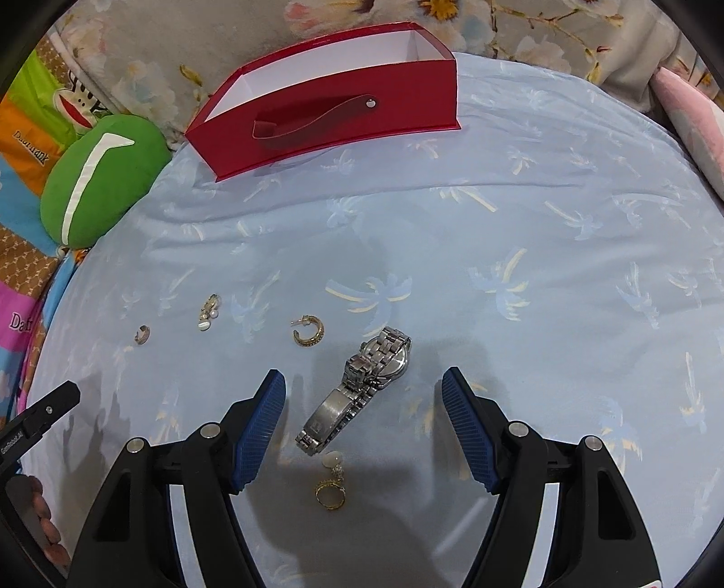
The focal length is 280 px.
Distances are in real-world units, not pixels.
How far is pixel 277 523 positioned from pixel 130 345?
0.665 feet

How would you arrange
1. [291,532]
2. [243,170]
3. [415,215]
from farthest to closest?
[243,170] > [415,215] > [291,532]

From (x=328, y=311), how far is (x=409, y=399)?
6.9 centimetres

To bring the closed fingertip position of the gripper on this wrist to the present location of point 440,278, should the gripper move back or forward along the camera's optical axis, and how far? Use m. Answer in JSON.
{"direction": "forward", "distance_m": 0.030}

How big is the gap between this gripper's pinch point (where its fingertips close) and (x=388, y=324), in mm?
35

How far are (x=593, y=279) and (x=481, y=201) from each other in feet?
0.331

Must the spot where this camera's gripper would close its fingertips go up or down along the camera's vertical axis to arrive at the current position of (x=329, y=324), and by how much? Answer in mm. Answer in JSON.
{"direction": "up", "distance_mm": 25}

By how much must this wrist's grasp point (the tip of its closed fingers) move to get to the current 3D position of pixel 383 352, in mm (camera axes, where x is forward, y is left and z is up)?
(5, -8, 13)

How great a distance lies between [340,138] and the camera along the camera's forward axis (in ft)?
0.939

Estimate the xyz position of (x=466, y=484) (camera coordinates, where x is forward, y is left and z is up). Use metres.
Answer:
(0.098, -0.044, -0.078)

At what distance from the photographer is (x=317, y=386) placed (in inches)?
5.45

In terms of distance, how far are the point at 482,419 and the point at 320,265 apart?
0.139 m

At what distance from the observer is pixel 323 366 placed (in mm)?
144

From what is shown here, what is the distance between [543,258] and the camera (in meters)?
0.151

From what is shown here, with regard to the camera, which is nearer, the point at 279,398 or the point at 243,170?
the point at 279,398

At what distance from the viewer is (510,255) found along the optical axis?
15.7cm

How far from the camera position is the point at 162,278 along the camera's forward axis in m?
0.226

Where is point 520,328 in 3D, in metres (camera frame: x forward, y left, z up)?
(0.131, -0.082, -0.013)

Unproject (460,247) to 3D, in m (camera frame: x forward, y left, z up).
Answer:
(0.169, -0.062, 0.036)

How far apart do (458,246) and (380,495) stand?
0.483 feet

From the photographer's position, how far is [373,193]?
0.217 m

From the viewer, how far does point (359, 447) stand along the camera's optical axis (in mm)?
117

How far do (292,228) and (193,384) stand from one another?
0.452 ft

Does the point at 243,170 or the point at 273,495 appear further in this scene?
the point at 243,170

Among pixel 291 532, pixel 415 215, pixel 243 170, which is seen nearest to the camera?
pixel 291 532

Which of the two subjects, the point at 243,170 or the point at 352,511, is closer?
the point at 352,511

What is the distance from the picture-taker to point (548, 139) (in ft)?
0.765
